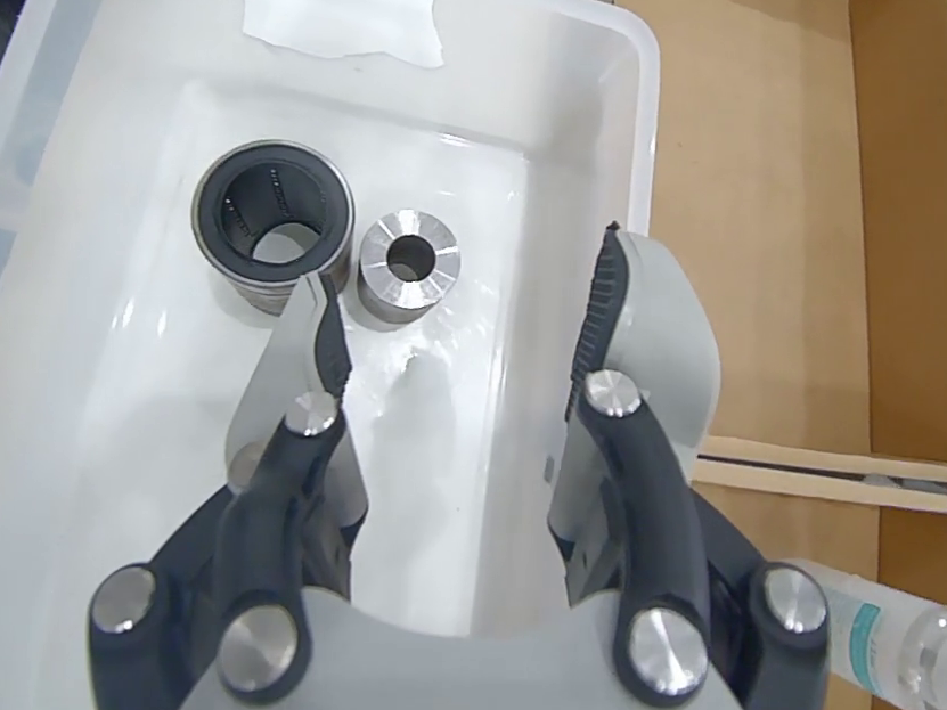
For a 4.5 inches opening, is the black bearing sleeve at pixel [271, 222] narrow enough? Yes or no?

yes

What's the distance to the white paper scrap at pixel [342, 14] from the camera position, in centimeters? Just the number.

21

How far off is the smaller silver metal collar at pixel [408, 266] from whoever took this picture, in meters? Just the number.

0.23

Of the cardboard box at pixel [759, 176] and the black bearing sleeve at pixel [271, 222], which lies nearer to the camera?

black bearing sleeve

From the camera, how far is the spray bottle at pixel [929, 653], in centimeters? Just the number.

17

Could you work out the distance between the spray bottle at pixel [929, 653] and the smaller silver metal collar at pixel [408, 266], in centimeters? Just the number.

23

